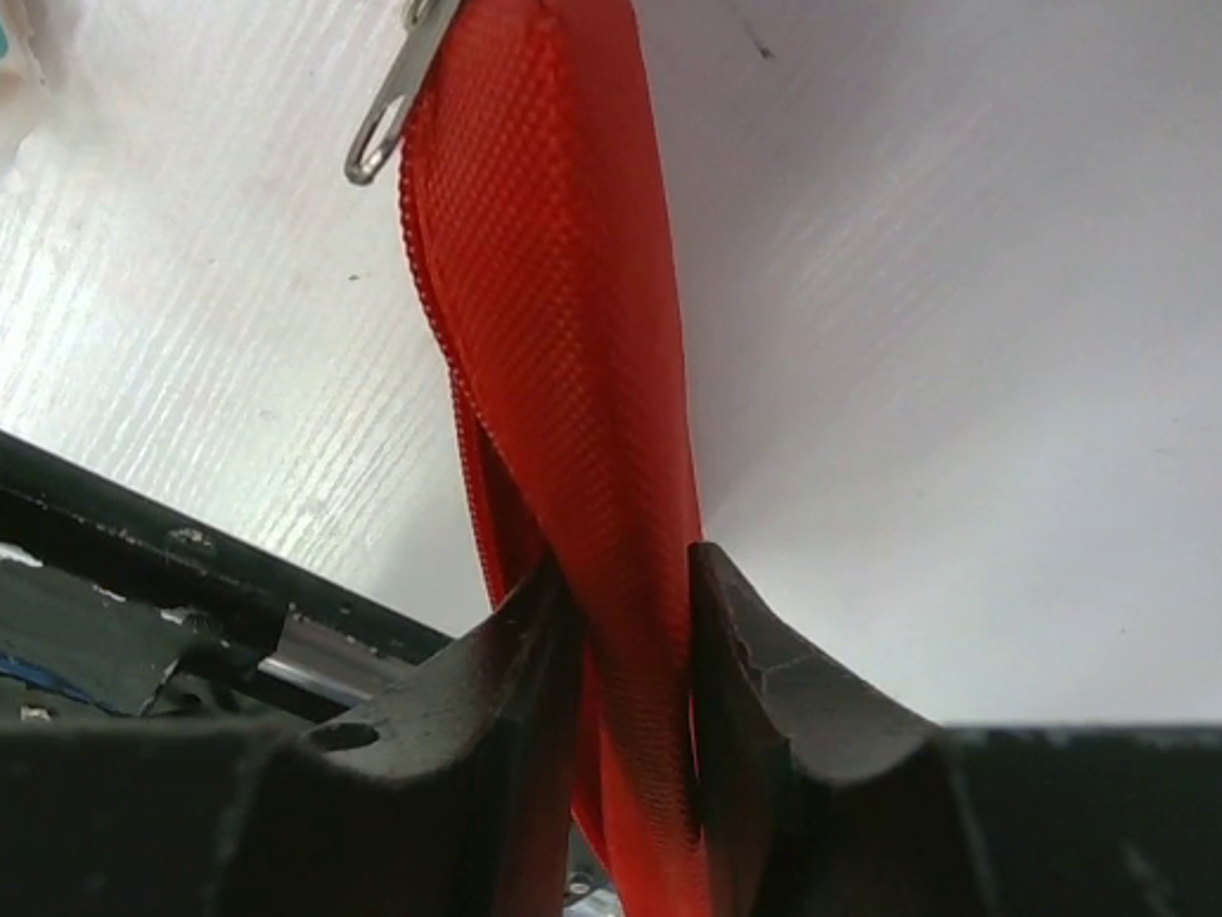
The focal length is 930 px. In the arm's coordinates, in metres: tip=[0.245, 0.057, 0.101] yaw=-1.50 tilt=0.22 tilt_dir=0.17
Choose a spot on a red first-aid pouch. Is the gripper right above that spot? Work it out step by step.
Red first-aid pouch: at (534, 209)
Where the gripper would land: (635, 560)
Offset right in the image ≈ -0.009 m
Offset up in the image ≈ 0.066 m
Image right, in the arm's axes = (cos(yaw), sin(yaw)) = (cos(-1.50), sin(-1.50)) = (0.071, -0.997)
Image up, in the arm's axes = (-sin(yaw), cos(yaw)) = (0.997, 0.071)
Move = offset right × image right + offset up × image up = -0.009 × (0.071, -0.997) + 0.066 × (0.997, 0.071) = (0.065, 0.014) m
Target = tip + move = (0.245, 0.057) + (0.065, 0.014) = (0.310, 0.071) m
Distance to move = √(0.065² + 0.014²) = 0.066 m
Lined up (within 0.02 m)? 0.066 ≥ 0.02, so no
